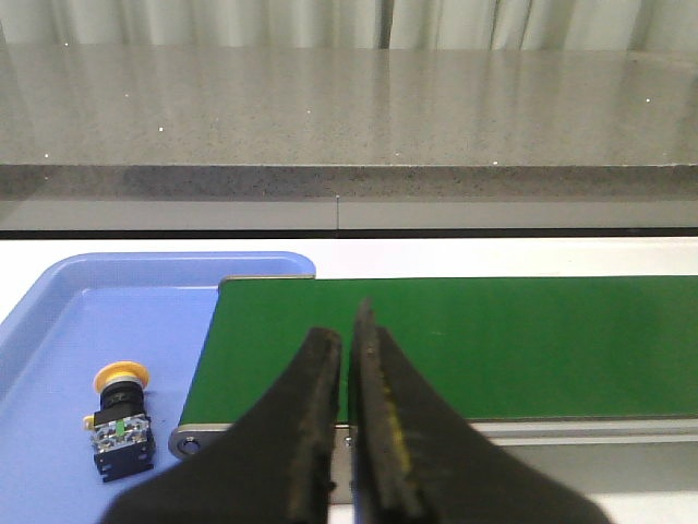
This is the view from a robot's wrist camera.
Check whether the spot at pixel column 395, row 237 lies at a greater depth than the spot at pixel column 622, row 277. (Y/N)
Y

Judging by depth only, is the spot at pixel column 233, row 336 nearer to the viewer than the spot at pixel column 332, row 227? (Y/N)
Y

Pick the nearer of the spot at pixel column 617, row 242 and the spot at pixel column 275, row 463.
spot at pixel column 275, row 463

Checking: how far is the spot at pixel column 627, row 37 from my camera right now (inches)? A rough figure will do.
43

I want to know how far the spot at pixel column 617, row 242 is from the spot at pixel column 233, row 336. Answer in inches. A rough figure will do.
18

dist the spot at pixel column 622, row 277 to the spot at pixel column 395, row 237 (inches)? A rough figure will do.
10

